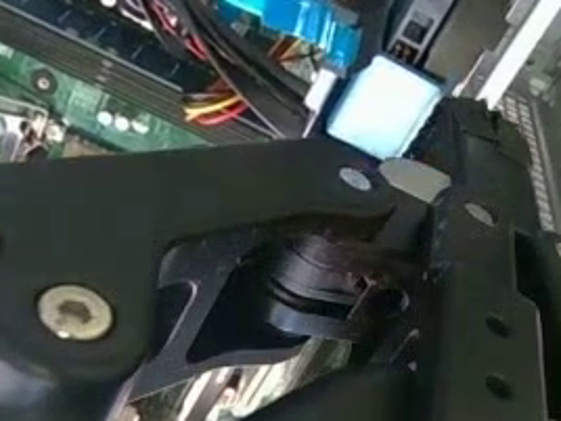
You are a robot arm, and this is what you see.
Question: Which of these is closer to the viewer: the surface at (390, 375) or the surface at (294, 30)?
Answer: The surface at (390, 375).

Question: Which of these is closer to the viewer: the surface at (555, 327) or the surface at (103, 350)?
Answer: The surface at (103, 350).

Question: Which of these is closer to the viewer: the surface at (340, 382) or the surface at (281, 258)?
Answer: The surface at (340, 382).

Question: What's the camera depth reading for the surface at (382, 3) (cm)?
Answer: About 15.9 cm.

